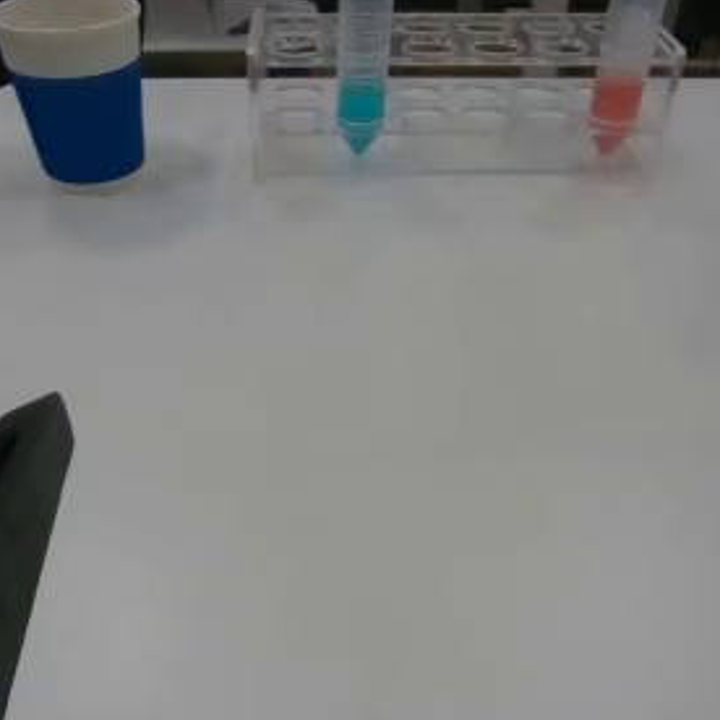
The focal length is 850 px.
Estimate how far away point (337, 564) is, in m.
0.287
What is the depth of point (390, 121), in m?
0.493
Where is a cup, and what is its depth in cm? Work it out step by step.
Position in the image: (69, 32)
Opposite edges: (16, 92), (138, 89)
Apparent size = √((138 − 16)² + (92 − 89)²) = 122 px
Actual size ≈ 6.3 cm
Depth = focal length × actual size / apparent size = 850 × 6.3 / 122 = 43.9 cm
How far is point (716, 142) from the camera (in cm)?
53.9
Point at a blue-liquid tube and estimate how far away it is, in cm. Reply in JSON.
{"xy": [358, 97], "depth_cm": 47.2}
